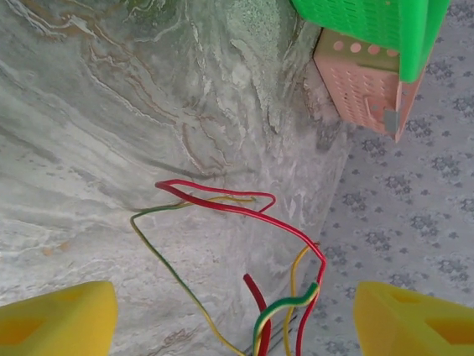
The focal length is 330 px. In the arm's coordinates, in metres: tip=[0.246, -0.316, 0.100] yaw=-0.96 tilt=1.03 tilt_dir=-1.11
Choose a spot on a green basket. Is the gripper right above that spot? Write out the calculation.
Green basket: at (351, 7)
Where the gripper would land: (51, 202)
Error right in the picture ≈ 0.164 m
Error up in the picture ≈ 0.058 m
Picture right, in the arm's axes = (cos(yaw), sin(yaw)) = (cos(-0.96), sin(-0.96)) = (0.574, -0.819)
Picture up, in the arm's axes = (-sin(yaw), cos(yaw)) = (0.819, 0.574)
Move = error right × picture right + error up × picture up = 0.164 × (0.574, -0.819) + 0.058 × (0.819, 0.574) = (0.142, -0.101) m
Target = tip + move = (0.246, -0.316) + (0.142, -0.101) = (0.388, -0.417) m
Length of the move = √(0.142² + (-0.101)²) = 0.174 m
Lined up (within 0.02 m)? 0.174 ≥ 0.02, so no
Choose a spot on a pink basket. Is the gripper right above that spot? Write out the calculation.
Pink basket: at (358, 71)
Where the gripper would land: (51, 202)
Error right in the picture ≈ 0.264 m
Error up in the picture ≈ -0.004 m
Picture right, in the arm's axes = (cos(yaw), sin(yaw)) = (cos(-0.96), sin(-0.96)) = (0.574, -0.819)
Picture up, in the arm's axes = (-sin(yaw), cos(yaw)) = (0.819, 0.574)
Move = error right × picture right + error up × picture up = 0.264 × (0.574, -0.819) + (-0.004) × (0.819, 0.574) = (0.148, -0.219) m
Target = tip + move = (0.246, -0.316) + (0.148, -0.219) = (0.394, -0.535) m
Length of the move = √(0.148² + (-0.219)²) = 0.264 m
Lined up (within 0.02 m)? 0.264 ≥ 0.02, so no
